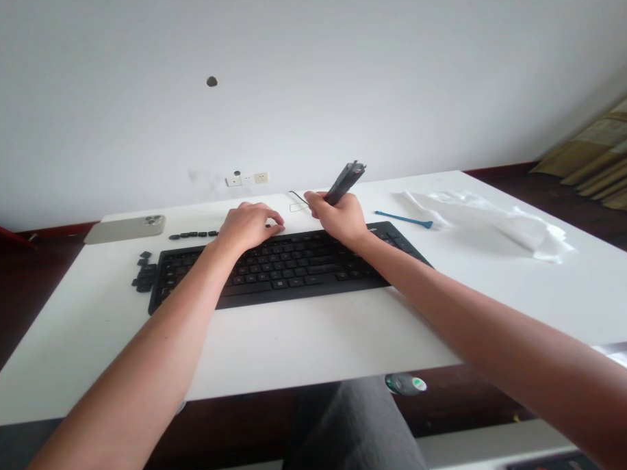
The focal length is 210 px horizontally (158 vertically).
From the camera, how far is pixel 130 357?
6.94 inches

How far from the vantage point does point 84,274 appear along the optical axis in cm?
28.9

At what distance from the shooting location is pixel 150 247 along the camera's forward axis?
35.4 centimetres

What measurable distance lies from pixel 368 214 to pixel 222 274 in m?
0.338

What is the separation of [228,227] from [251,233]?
4.2cm

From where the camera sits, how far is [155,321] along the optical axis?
8.10 inches

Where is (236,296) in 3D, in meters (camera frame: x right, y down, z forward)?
(-0.113, 0.120, 0.299)

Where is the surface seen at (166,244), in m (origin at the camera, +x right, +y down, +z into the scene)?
(-0.289, 0.026, 0.367)

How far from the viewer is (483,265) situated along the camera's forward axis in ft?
1.361

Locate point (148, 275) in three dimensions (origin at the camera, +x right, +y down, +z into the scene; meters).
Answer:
(-0.271, 0.091, 0.300)

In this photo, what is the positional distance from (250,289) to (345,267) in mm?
151

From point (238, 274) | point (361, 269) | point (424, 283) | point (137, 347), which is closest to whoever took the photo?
point (137, 347)

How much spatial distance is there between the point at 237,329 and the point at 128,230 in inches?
14.27

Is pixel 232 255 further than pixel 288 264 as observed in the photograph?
No

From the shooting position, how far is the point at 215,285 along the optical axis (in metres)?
0.258

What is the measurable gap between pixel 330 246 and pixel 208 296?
217mm

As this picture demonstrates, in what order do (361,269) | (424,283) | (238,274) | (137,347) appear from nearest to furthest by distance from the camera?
1. (137,347)
2. (424,283)
3. (238,274)
4. (361,269)

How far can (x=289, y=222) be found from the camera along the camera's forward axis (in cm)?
45.1

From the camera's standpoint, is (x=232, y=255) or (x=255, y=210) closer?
(x=232, y=255)

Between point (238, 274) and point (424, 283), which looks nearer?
point (424, 283)

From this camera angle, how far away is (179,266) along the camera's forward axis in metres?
0.314

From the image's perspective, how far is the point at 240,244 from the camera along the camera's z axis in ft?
0.986

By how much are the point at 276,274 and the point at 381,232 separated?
21.0 centimetres
